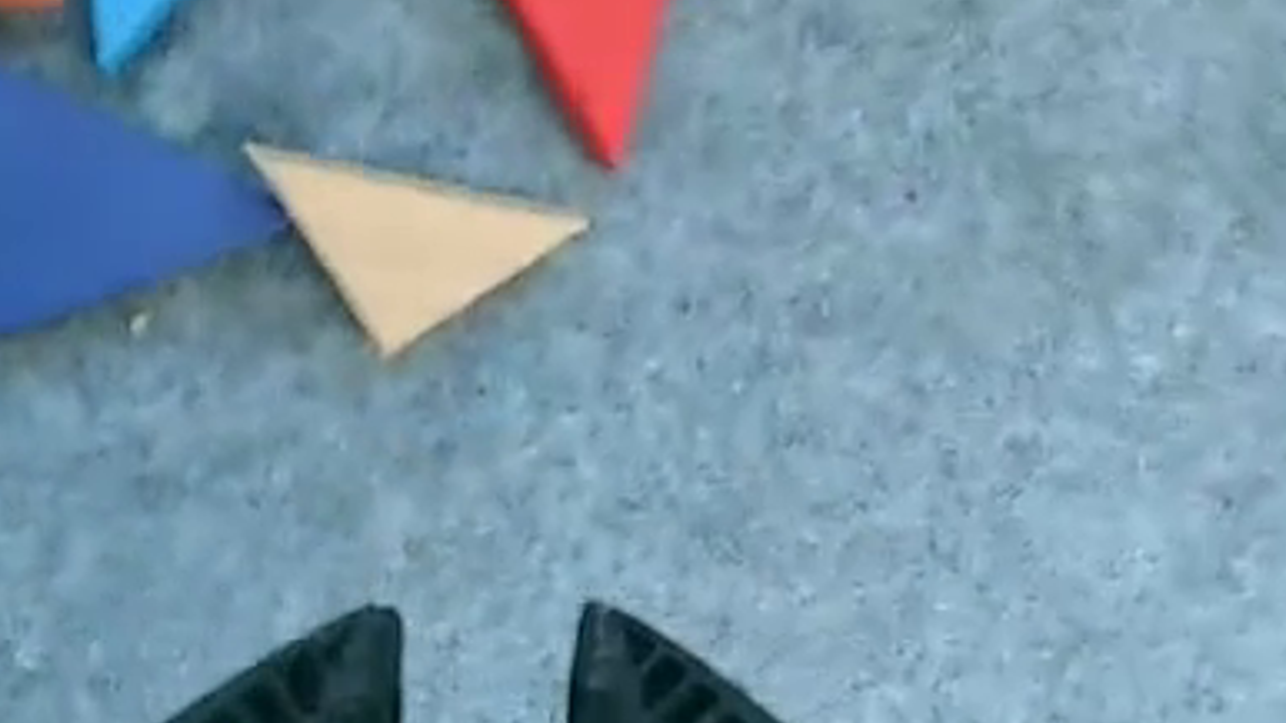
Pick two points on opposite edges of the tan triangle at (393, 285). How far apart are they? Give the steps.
Physical span ≈ 2.4 cm
Edge pixels: (379, 351), (417, 178)
Span in the image = sqrt((417 - 379)^2 + (351 - 178)^2) = 177 px
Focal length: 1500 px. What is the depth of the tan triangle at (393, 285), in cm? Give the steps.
Depth = focal length * physical span / span in the image = 1500 * 2.4 / 177 = 20.3 cm
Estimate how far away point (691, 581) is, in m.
0.221
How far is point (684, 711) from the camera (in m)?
0.112
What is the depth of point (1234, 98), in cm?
22.6
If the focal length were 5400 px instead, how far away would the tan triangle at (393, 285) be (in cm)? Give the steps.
Depth = focal length * physical span / span in the image = 5400 * 2.4 / 177 = 73.2 cm
